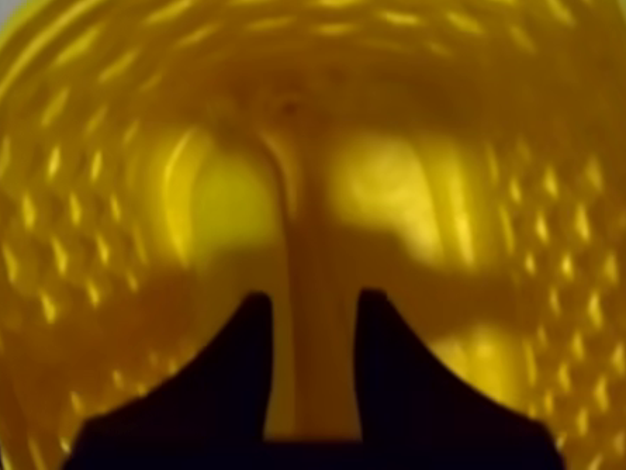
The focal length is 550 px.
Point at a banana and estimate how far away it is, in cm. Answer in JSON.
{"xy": [237, 211], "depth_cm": 21.8}
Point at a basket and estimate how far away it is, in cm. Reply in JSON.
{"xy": [44, 152], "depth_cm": 15.2}
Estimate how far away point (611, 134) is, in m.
0.137
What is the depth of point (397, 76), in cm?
21.0
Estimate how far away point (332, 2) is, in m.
0.173
